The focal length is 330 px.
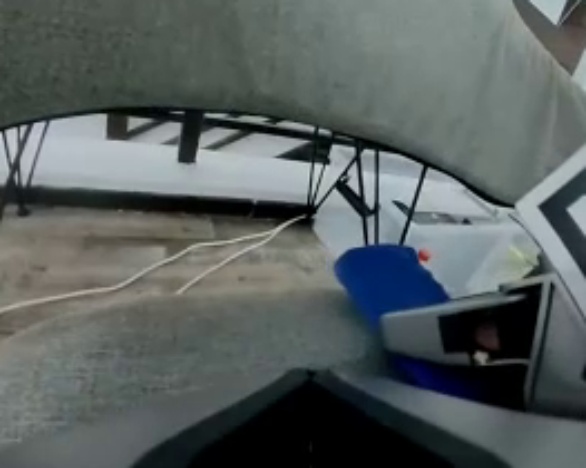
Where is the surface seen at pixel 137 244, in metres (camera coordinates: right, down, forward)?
(-0.405, 0.029, 0.834)

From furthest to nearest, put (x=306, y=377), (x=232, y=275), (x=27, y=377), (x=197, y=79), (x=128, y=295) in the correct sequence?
(x=232, y=275)
(x=128, y=295)
(x=197, y=79)
(x=27, y=377)
(x=306, y=377)

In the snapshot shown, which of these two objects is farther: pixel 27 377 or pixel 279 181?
pixel 279 181

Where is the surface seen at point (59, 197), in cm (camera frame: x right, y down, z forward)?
(-63.8, -9.3, 81.2)

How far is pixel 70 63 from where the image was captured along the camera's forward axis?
15.1 cm

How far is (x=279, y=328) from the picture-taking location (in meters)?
0.208

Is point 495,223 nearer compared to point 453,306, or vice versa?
point 453,306

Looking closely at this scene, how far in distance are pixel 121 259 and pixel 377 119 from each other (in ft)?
2.389

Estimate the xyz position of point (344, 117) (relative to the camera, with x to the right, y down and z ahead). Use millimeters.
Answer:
(42, -97, 267)

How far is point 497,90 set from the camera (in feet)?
0.784

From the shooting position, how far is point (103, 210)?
882 millimetres

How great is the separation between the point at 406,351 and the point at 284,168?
1059mm

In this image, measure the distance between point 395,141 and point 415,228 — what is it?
0.514 metres

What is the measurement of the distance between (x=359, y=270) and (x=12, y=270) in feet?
2.614

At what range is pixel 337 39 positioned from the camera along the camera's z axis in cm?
23.2

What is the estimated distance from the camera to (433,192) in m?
1.167

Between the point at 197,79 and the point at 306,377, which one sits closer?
the point at 306,377

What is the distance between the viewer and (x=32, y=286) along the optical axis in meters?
0.636

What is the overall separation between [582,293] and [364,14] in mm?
234

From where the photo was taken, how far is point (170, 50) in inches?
7.43

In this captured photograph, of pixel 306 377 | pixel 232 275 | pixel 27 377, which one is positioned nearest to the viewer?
pixel 306 377

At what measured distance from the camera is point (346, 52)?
23.8 centimetres

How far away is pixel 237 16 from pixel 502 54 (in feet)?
0.700
